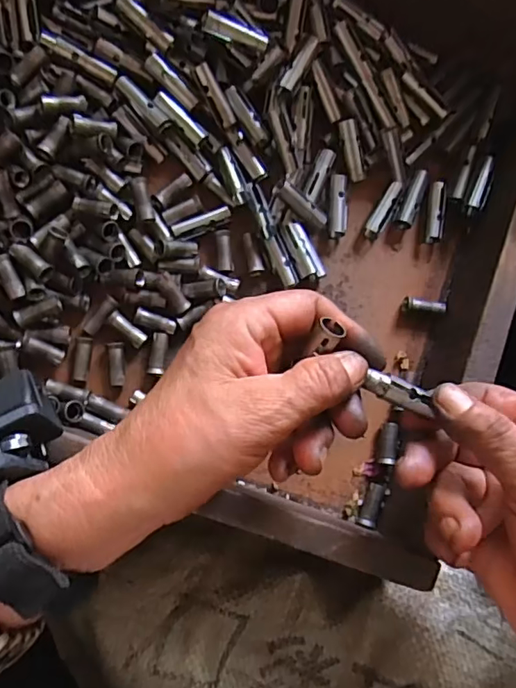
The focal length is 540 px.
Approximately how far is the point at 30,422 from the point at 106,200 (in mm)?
146

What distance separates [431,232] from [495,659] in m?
0.25

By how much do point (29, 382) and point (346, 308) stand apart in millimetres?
192

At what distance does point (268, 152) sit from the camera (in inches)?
13.31

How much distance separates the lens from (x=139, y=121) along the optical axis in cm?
32.0

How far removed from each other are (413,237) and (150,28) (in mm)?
200

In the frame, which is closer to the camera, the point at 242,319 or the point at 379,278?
the point at 242,319

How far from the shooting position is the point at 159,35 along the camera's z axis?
313mm

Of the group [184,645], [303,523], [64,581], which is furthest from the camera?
[184,645]

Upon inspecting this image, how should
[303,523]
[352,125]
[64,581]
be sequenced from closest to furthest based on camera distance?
[64,581], [303,523], [352,125]

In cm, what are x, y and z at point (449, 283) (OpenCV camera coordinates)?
(12.2, -3.8, 34.9)

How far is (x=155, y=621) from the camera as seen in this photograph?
1.001 ft

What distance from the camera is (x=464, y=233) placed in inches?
13.65

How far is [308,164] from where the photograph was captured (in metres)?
0.34

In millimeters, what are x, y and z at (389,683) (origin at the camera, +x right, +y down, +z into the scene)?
(73, 187, 298)

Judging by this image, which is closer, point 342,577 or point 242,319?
point 242,319

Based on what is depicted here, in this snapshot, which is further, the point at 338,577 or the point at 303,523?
the point at 338,577

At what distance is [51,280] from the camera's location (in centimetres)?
30.4

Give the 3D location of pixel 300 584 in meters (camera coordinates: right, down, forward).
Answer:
(0.025, 0.141, 0.317)

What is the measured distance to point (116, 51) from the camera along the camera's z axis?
31.6cm

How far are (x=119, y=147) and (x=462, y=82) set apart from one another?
0.739 ft

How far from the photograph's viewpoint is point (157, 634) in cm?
30.3

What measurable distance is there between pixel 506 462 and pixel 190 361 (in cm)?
13.3
